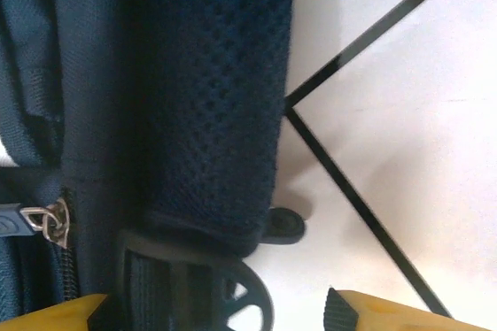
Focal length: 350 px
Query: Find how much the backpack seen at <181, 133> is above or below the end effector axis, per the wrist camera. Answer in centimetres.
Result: 4.3 up
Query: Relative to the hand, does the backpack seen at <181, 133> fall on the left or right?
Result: left
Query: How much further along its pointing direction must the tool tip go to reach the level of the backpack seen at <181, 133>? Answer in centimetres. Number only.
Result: 1.9
